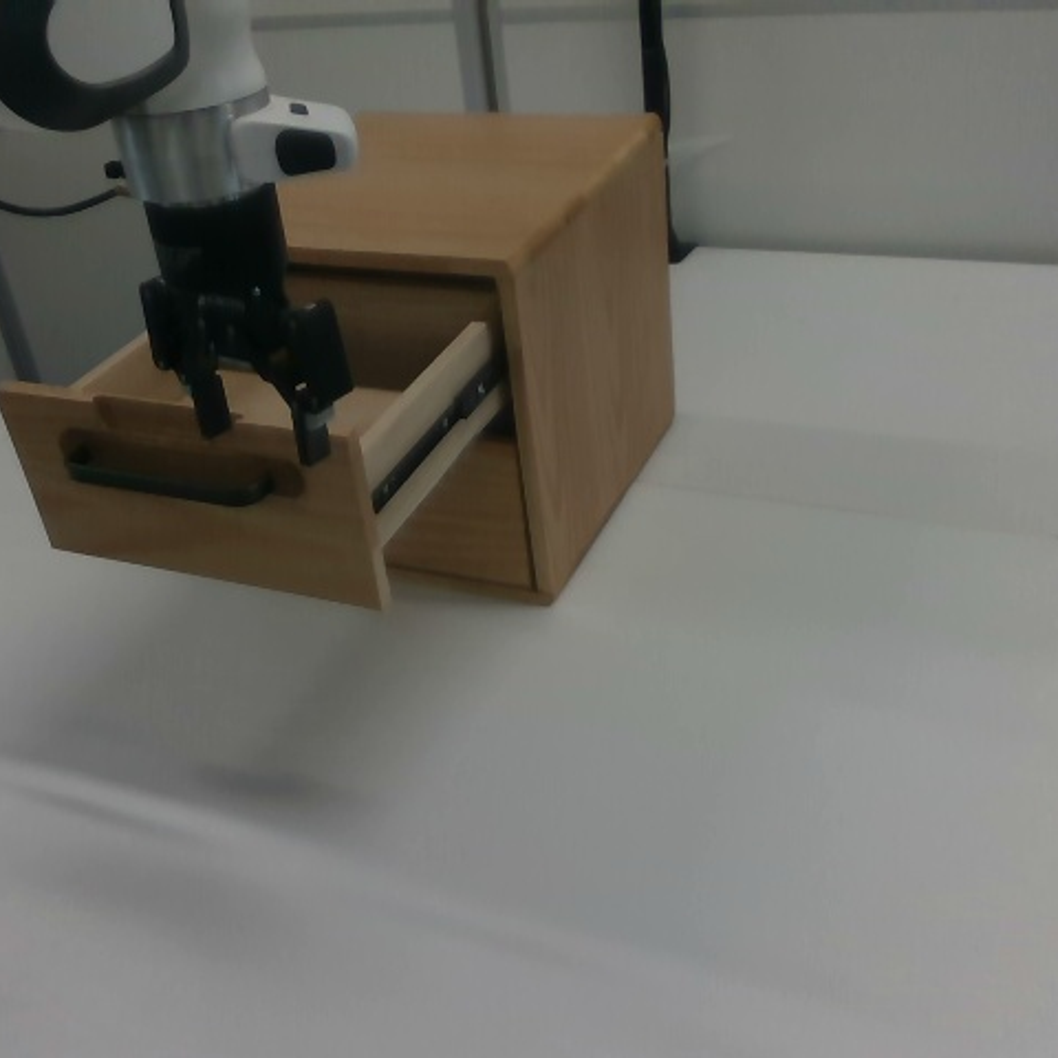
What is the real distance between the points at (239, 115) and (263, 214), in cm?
5.9
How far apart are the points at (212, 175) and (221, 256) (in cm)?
4.7
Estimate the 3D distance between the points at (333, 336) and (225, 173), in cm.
10.9
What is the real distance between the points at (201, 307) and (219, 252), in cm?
6.3
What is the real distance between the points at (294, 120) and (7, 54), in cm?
16.3
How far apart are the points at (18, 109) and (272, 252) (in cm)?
17.4
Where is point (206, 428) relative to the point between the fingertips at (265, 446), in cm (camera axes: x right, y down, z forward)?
-4.0, -1.2, 1.4
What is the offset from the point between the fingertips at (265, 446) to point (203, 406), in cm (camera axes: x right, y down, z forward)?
-4.1, -2.6, 0.8
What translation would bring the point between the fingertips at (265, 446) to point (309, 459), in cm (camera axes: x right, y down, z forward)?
3.2, 1.0, -3.6
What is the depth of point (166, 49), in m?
0.656
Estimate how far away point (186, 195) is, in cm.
72.2
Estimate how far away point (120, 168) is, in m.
0.748
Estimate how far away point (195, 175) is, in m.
0.716
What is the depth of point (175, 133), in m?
0.704
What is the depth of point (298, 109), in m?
0.745
